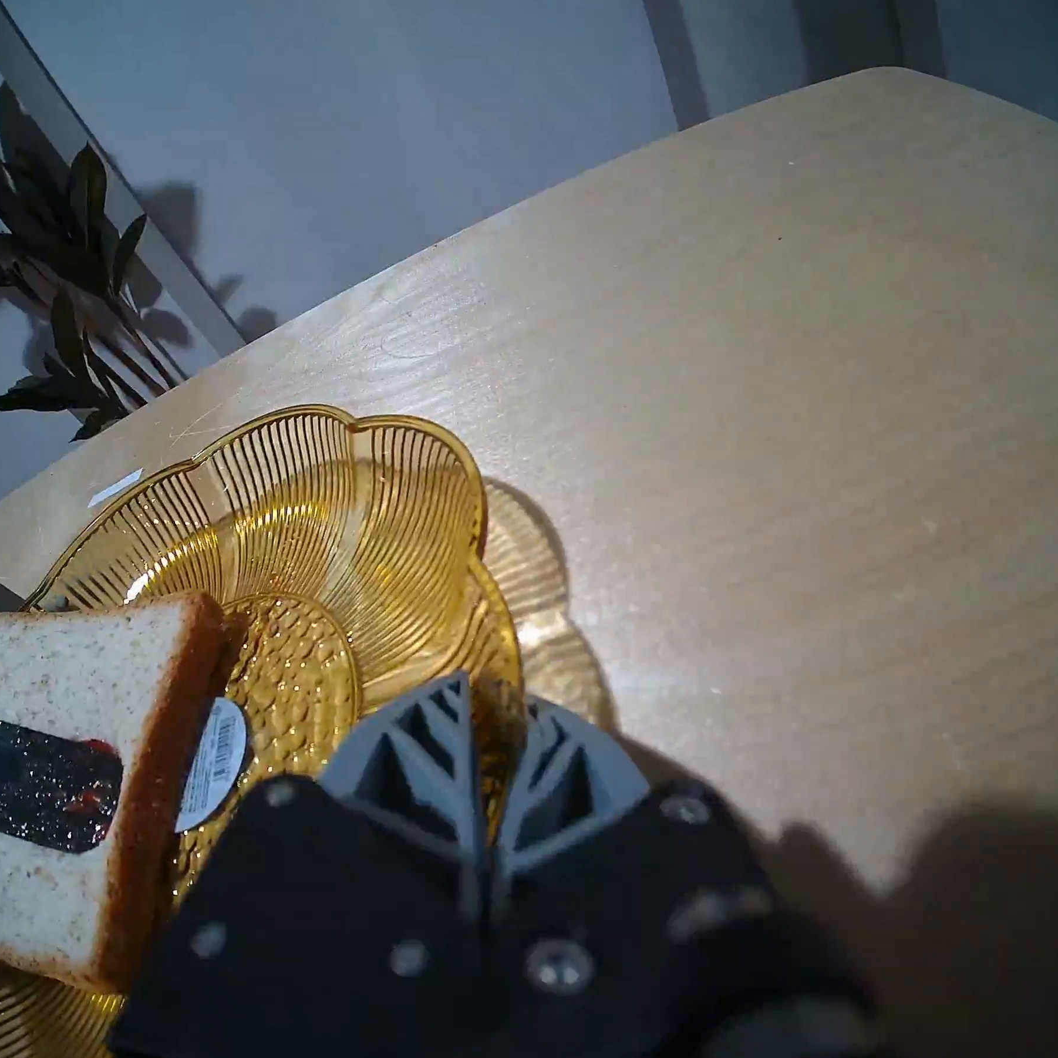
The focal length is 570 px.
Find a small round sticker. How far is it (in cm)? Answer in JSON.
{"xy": [222, 745], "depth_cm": 14.5}
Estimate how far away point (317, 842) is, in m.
0.066
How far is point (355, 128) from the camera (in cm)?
132.4
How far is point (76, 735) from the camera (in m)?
0.137
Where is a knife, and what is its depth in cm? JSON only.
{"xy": [34, 786], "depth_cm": 12.5}
